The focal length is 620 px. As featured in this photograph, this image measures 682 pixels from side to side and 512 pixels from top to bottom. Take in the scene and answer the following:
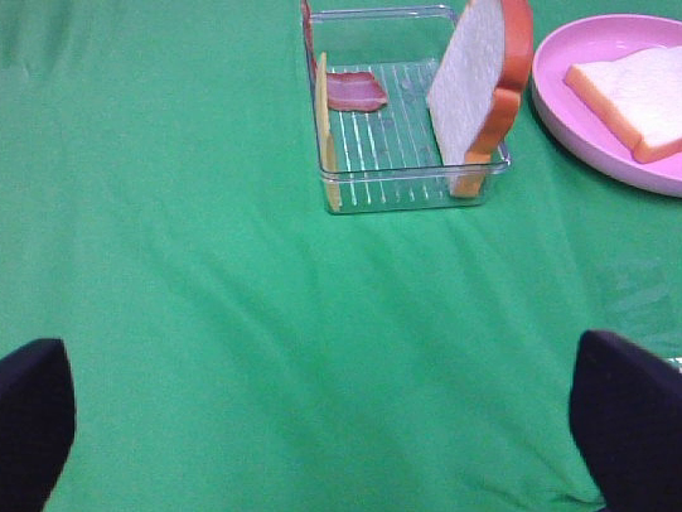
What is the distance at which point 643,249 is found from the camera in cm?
45.2

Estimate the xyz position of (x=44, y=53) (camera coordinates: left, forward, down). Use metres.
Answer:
(0.269, 0.551, -0.184)

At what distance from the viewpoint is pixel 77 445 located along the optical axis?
0.36m

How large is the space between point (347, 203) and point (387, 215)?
0.03 metres

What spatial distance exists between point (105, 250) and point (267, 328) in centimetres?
13.1

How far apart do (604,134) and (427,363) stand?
258 millimetres

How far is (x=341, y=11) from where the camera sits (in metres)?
0.53

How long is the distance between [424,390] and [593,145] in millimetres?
231

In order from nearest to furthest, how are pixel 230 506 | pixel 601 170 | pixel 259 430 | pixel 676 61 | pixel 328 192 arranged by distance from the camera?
pixel 230 506
pixel 259 430
pixel 328 192
pixel 601 170
pixel 676 61

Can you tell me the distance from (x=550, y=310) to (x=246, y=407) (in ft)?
0.68

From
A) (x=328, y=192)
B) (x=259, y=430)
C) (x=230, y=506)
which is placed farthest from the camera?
(x=328, y=192)

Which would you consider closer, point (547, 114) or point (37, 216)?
point (37, 216)

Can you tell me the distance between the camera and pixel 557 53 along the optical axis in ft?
1.81

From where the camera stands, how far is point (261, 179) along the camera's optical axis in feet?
1.56

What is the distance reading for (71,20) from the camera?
22.84 inches

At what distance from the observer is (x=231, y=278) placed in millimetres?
423

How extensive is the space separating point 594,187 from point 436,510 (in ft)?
0.90

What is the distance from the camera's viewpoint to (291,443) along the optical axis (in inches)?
14.26

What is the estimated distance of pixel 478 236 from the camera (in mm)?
453

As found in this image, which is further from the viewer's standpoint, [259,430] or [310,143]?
[310,143]

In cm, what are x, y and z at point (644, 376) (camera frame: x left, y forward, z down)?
(-4.7, 10.1, 1.9)

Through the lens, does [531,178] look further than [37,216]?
Yes

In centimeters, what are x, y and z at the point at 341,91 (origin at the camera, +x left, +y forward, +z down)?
(0.0, 53.3, -14.3)
